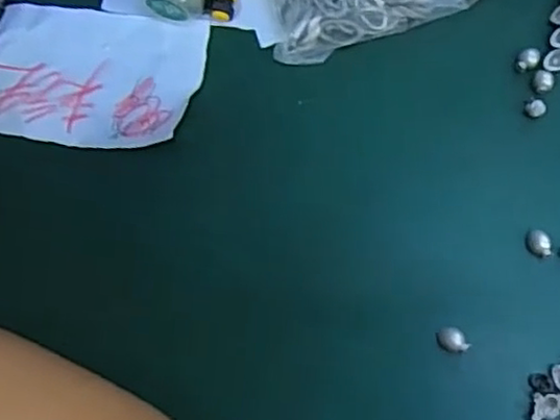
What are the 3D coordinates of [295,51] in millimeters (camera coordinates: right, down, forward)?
(7, -57, 246)

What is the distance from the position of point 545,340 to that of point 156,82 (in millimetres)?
164

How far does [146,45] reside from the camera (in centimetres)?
25.7

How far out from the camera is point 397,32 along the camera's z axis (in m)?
0.248

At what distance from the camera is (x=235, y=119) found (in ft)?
0.815

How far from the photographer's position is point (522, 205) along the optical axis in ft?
0.766

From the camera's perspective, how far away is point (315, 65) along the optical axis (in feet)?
0.819

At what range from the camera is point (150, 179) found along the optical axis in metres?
0.247

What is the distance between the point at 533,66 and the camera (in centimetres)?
23.7

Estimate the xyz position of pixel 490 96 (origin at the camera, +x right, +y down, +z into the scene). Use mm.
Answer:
(78, -42, 241)

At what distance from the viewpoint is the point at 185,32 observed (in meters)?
0.258

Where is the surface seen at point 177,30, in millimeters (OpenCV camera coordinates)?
(-36, -67, 258)

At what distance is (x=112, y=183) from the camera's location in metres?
0.251
